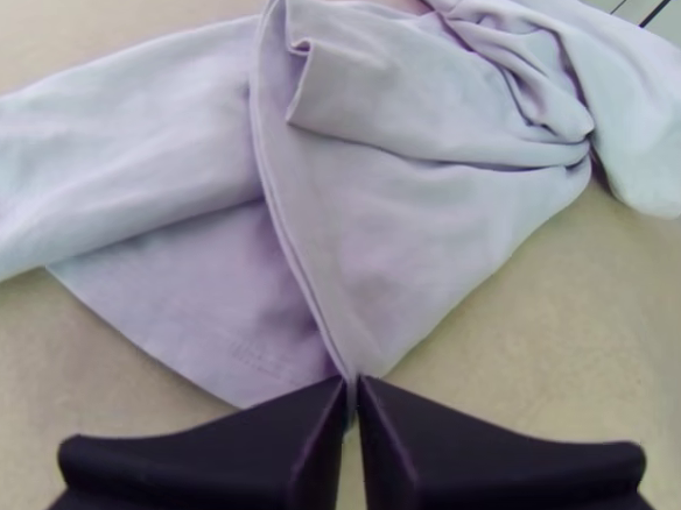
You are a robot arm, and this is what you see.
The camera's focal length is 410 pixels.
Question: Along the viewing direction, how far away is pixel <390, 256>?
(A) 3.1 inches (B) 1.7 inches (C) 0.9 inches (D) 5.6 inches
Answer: D

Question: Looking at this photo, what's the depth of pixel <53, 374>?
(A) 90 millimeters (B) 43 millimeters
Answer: A

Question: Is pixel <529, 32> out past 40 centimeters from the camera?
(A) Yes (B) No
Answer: B

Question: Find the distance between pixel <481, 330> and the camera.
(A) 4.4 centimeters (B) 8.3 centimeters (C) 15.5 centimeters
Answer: C

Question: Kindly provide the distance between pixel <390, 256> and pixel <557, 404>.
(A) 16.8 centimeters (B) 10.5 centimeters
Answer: B

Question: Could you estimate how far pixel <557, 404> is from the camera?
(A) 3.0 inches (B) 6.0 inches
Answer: B

